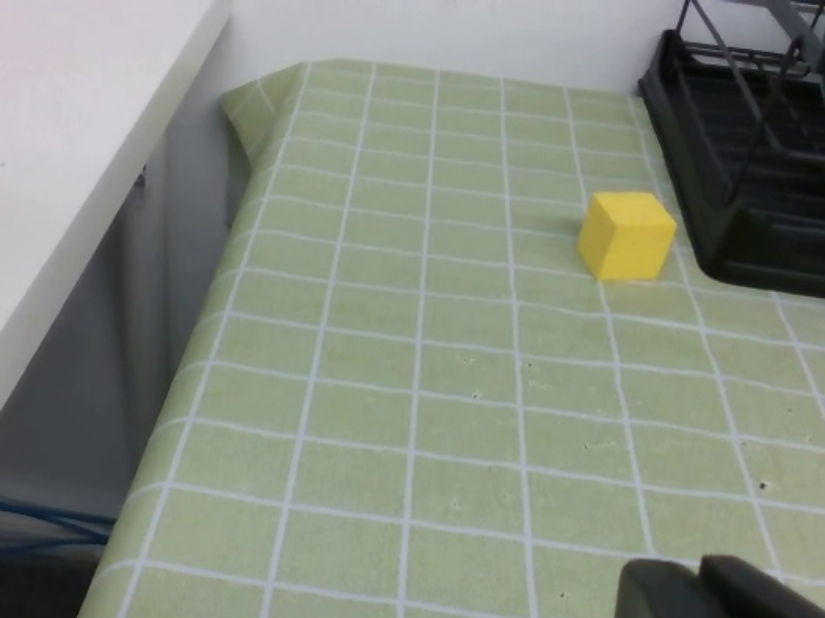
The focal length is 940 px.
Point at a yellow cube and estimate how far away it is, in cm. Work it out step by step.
Location: (628, 236)
Edge pixels: (579, 236), (675, 236)
Apparent span = 675 − 579 = 96 px
True span ≈ 5.3 cm
Depth = focal length × true span ÷ apparent span = 940 × 5.3 ÷ 96 = 51.9 cm
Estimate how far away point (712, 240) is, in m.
0.555
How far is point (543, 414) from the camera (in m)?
0.446
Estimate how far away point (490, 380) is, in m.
0.465
